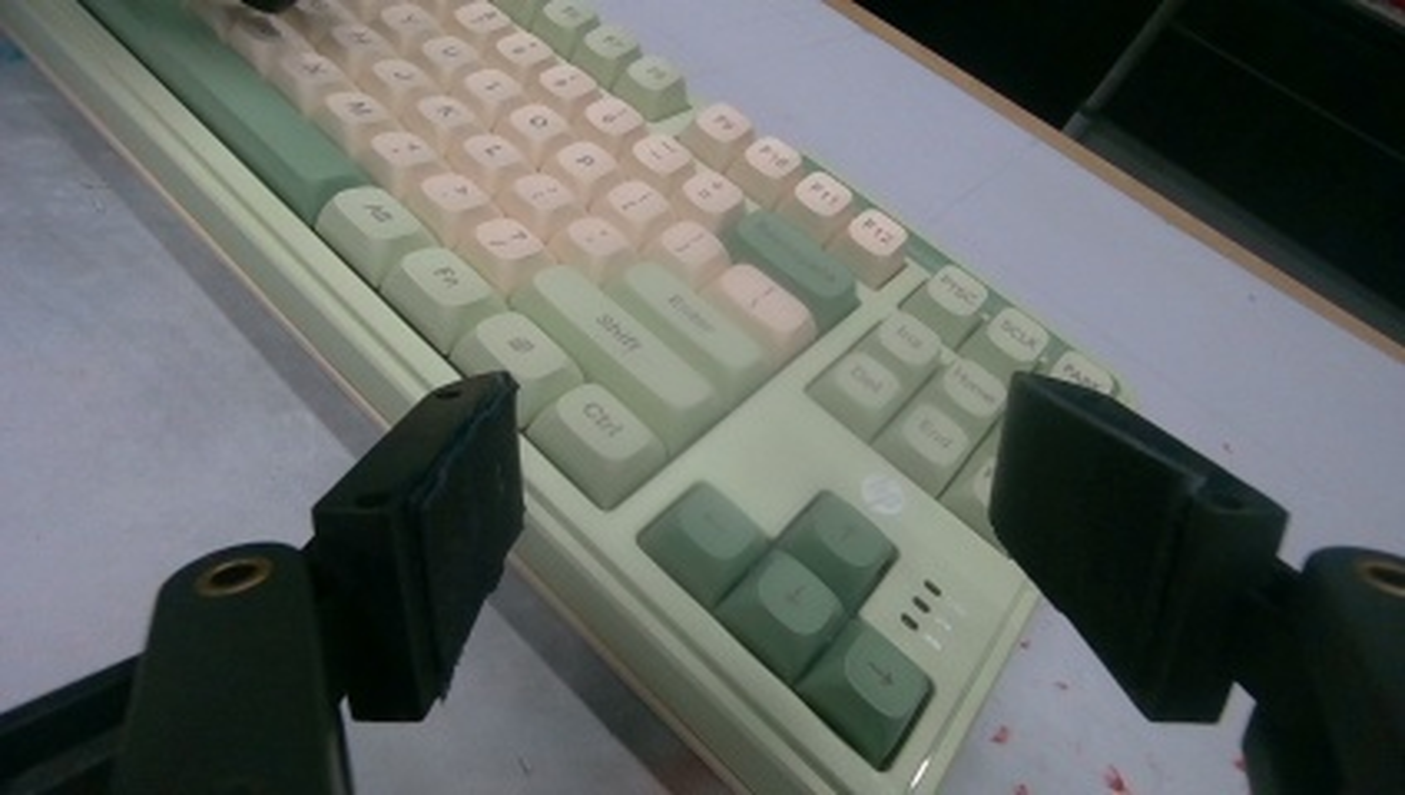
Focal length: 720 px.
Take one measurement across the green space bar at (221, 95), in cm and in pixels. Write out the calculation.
Physical size ≈ 1.7 cm
Opposite edges: (201, 117), (249, 67)
Size in the image = sqrt((249 - 201)^2 + (117 - 67)^2) = 69 px
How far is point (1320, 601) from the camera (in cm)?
6.1
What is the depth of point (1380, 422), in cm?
30.4
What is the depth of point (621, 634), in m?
0.128
